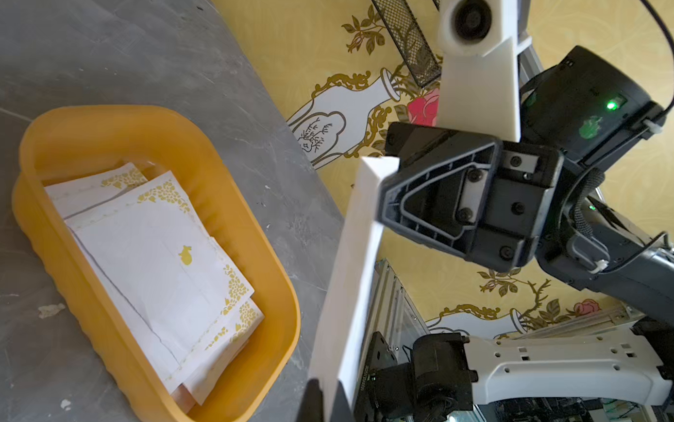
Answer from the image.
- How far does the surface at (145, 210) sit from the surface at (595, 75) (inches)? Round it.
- 13 in
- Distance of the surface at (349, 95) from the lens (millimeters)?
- 662 mm
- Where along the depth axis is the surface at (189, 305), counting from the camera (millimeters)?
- 277 mm
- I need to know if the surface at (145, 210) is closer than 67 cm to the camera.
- yes
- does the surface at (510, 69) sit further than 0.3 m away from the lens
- no
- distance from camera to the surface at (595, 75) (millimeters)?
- 199 mm
